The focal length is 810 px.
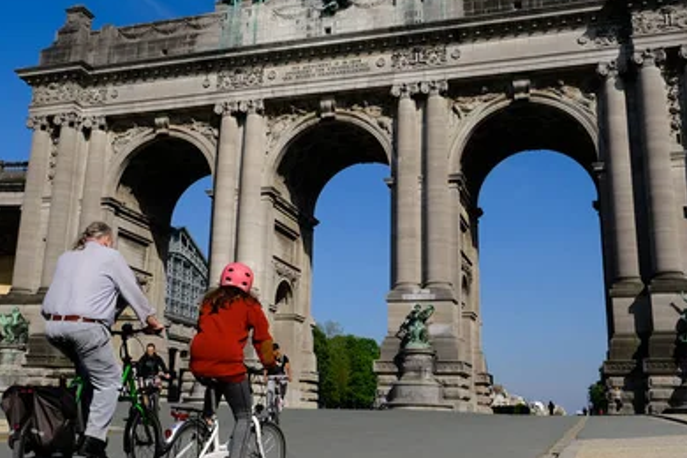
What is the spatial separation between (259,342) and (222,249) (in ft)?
98.9

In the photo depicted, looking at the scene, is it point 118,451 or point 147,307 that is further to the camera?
point 118,451

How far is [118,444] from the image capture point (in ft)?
36.9

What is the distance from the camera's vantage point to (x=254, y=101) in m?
37.5

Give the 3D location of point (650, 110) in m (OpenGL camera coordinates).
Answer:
(11.65, 4.55, -31.58)

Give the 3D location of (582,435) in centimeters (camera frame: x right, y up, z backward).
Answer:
(434, -377, -1543)

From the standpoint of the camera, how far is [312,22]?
1475 inches

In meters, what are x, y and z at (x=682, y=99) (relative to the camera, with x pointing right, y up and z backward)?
(12.92, 4.98, -31.81)

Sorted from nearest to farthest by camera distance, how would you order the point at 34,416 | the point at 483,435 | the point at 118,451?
the point at 34,416 → the point at 118,451 → the point at 483,435

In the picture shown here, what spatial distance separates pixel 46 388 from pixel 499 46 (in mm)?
30918

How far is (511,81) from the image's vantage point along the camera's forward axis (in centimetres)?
3470

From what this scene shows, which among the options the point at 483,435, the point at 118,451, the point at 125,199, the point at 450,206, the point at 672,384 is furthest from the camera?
the point at 125,199

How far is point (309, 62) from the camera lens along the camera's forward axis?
121 feet

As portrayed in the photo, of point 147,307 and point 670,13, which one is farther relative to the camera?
point 670,13

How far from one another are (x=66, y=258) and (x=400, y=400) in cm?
2406

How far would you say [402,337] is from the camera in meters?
31.5

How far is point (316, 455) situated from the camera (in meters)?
10.9

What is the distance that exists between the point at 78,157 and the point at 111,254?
1390 inches

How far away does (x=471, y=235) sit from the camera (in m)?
39.6

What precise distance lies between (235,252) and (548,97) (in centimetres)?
1505

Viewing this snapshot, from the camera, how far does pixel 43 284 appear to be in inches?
1515

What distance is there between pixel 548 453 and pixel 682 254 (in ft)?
71.1

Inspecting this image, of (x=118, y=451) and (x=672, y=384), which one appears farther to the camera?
(x=672, y=384)
